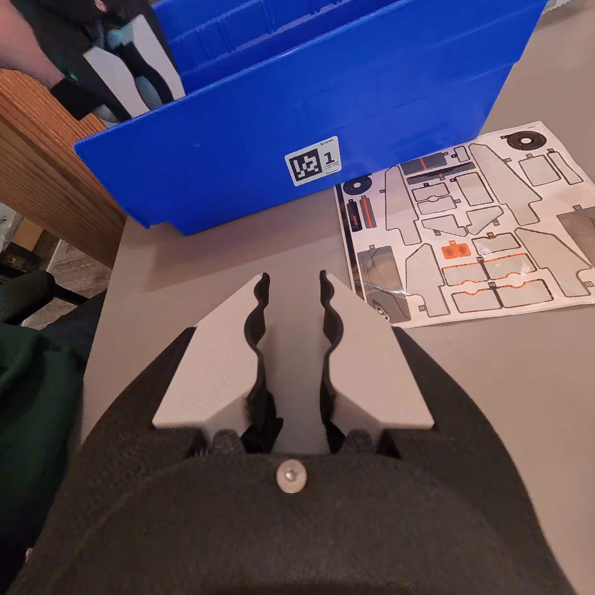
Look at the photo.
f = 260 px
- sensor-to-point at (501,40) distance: 0.146 m
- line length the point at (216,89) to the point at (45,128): 0.388 m
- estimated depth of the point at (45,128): 0.350 m
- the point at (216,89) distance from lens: 0.139 m
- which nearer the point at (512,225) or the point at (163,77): the point at (512,225)
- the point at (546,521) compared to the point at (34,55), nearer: the point at (546,521)
